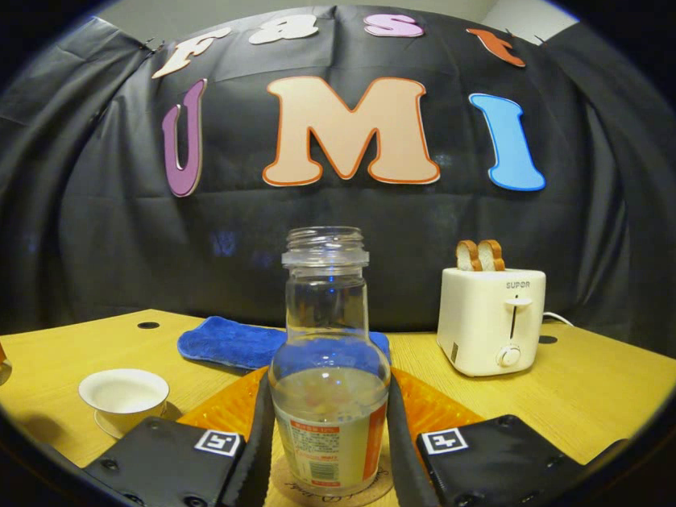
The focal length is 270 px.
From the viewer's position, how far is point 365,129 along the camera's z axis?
0.525 m

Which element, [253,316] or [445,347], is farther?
[253,316]

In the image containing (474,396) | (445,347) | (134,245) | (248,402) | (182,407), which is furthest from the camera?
(134,245)

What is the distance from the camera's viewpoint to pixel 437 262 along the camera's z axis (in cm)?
53.7

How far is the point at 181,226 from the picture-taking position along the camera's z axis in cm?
60.1

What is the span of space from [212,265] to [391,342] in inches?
18.79

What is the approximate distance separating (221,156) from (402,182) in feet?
1.462

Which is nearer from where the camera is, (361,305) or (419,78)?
(361,305)

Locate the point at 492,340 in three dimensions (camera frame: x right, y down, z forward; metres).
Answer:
(0.217, 0.137, 0.295)

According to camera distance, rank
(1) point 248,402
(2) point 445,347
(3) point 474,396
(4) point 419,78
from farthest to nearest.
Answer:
(4) point 419,78
(2) point 445,347
(3) point 474,396
(1) point 248,402

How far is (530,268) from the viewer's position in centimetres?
49.0

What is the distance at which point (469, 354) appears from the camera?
0.315 m

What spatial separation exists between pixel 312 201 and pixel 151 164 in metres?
0.569

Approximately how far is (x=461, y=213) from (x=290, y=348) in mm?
525

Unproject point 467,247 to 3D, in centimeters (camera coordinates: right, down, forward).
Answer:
(22.1, -1.3, 40.0)

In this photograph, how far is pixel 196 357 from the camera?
1.114 feet

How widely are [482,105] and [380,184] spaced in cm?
40.5

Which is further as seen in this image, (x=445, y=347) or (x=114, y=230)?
(x=114, y=230)

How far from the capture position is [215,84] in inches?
22.06

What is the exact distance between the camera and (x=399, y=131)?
1.706 feet

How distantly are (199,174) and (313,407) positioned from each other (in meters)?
0.642

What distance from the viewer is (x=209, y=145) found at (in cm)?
55.0

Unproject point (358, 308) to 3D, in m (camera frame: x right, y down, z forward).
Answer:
(0.010, 0.030, 0.120)
